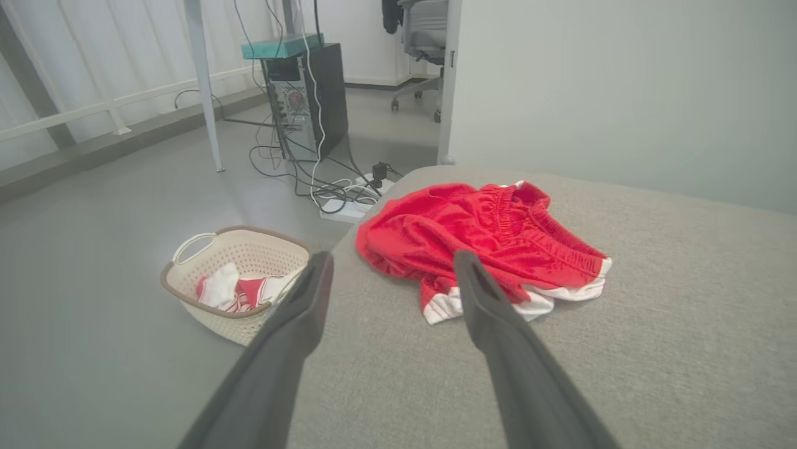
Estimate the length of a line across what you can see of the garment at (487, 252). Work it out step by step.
True size ~ 22.7 cm
Opposite edges: (363, 257), (593, 248)
Apparent size = sqrt((593 - 363)**2 + (257 - 248)**2) = 230 px
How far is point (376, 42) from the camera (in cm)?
252.5
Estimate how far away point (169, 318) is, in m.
0.76
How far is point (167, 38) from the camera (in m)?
1.43
